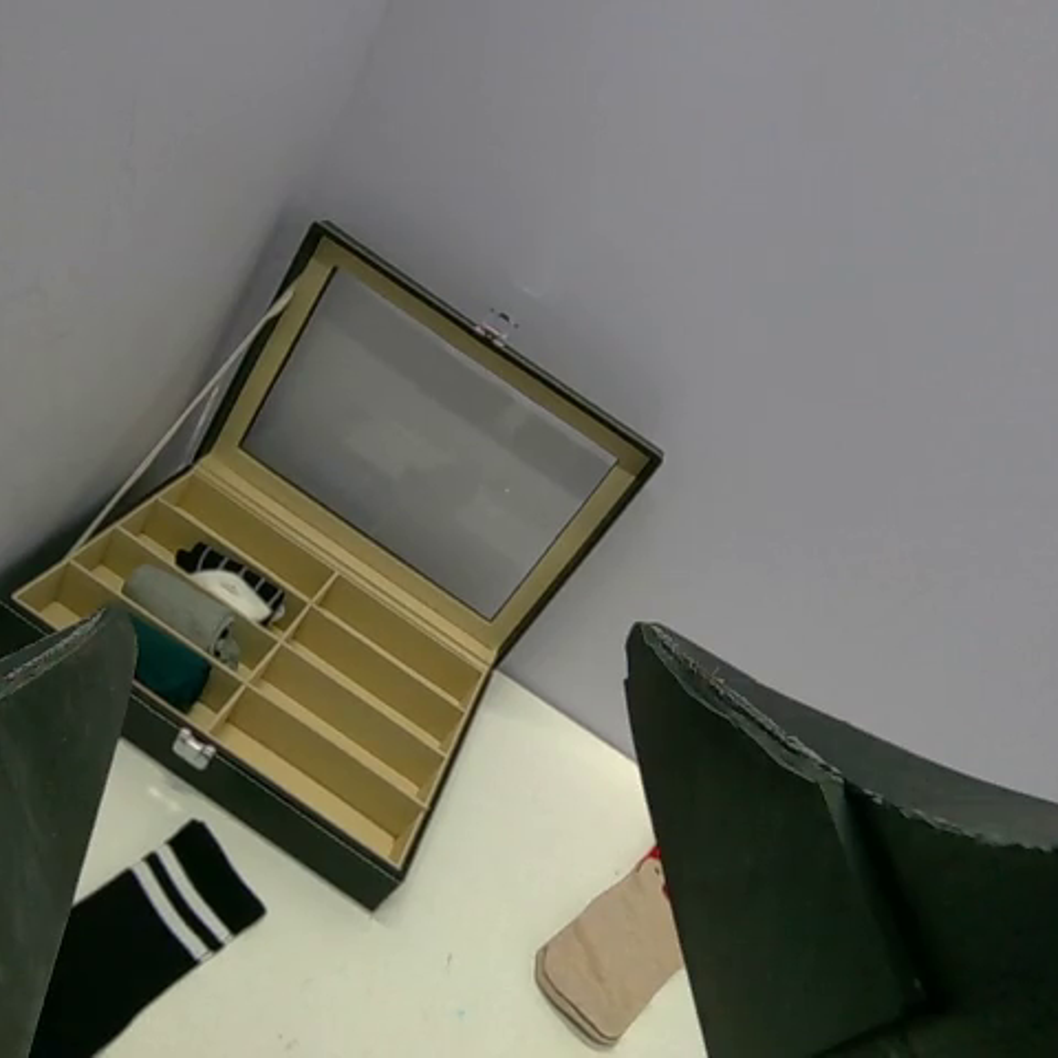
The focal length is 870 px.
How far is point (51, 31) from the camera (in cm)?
33.5
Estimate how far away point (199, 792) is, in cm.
60.7
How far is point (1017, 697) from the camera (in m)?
0.722
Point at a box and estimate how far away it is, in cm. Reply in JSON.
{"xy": [393, 468], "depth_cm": 80.0}
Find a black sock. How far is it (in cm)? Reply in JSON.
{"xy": [162, 915], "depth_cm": 53.2}
